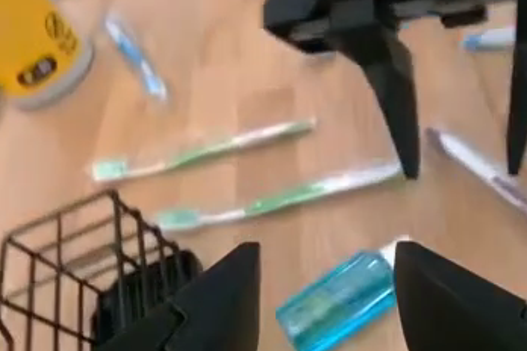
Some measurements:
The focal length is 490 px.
1. What's the lateral misalignment of the teal tube @ (336, 304) relative to the jaws? Answer in cm. Format: JSON Use signs: + is right.
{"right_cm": 2.1}
2. What's the lateral misalignment of the caddy @ (87, 273) relative to the jaws? Answer in cm. Format: JSON Positive means right.
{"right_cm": -15.6}
3. What forward advance puts the fingertips level with the caddy @ (87, 273)? Answer in cm. Format: JSON
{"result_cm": 22.5}
4. Forward gap along the approach axis between gripper tips and the teal tube @ (336, 304)? Answer in cm. Format: JSON
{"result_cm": 13.6}
